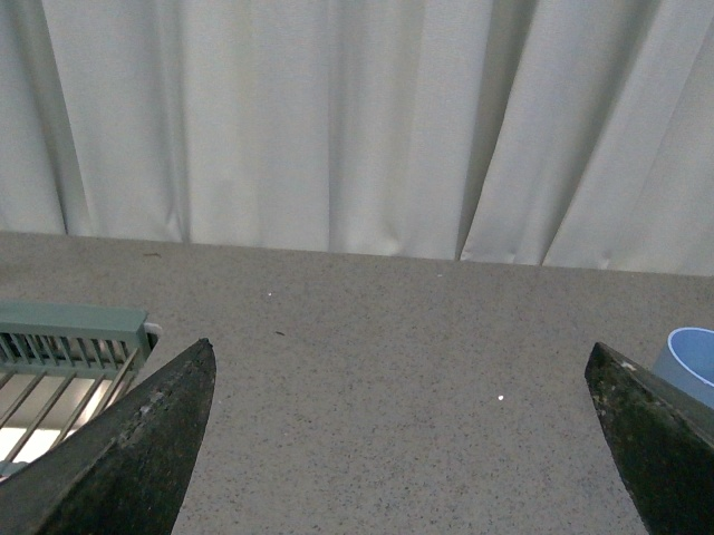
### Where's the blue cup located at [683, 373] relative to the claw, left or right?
right

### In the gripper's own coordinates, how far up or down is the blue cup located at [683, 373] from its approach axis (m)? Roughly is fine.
down 0.18

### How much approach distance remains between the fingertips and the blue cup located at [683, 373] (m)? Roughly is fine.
0.19

